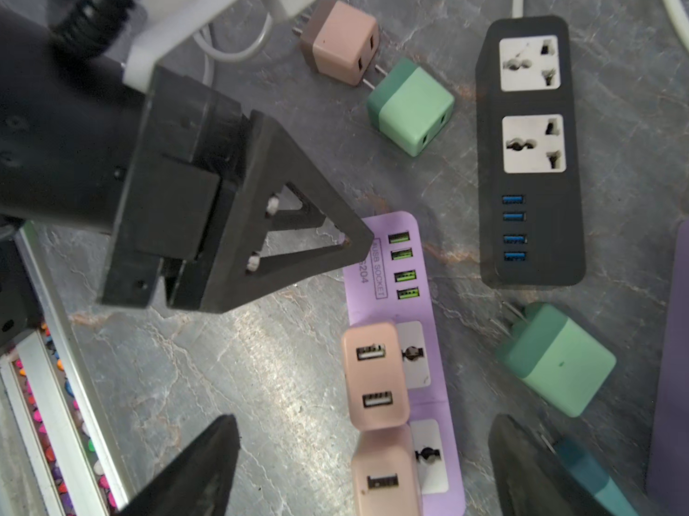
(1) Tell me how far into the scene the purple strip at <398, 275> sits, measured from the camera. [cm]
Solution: 18.5 cm.
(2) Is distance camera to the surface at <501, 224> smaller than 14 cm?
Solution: No.
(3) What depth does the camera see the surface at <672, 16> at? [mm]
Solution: 194 mm.
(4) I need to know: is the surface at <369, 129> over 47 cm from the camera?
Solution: No.
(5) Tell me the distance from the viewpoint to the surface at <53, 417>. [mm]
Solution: 248 mm.
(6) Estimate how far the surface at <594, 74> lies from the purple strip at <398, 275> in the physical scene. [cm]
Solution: 19.4 cm.
